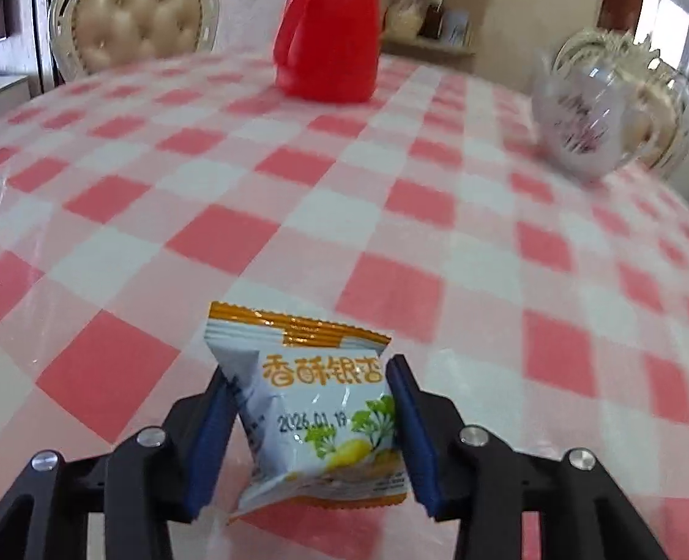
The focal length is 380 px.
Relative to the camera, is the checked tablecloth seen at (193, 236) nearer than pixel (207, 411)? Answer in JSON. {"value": false}
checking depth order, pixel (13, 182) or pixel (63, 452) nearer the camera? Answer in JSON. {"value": "pixel (63, 452)"}
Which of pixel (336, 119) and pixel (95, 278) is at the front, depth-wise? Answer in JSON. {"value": "pixel (95, 278)"}
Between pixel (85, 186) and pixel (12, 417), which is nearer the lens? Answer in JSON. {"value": "pixel (12, 417)"}
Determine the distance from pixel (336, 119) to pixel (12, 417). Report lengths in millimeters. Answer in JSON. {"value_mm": 408}
